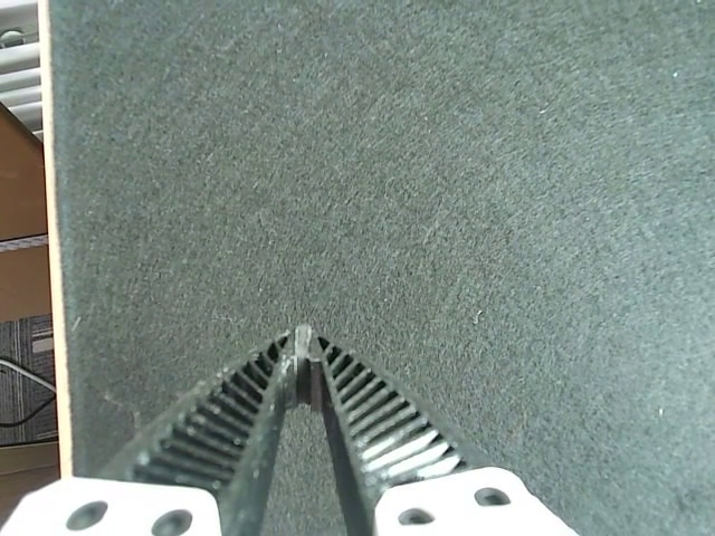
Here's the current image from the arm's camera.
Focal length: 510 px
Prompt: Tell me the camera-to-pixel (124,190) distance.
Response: Roughly 23 cm from the viewpoint.

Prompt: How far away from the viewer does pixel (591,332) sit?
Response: Pixel (591,332) sits about 22 cm away.

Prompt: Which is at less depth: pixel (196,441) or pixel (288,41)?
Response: Pixel (196,441) is in front.

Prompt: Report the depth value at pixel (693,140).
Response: Close to 24 cm.

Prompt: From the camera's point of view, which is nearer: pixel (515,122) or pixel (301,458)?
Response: Pixel (301,458) is the nearer one.

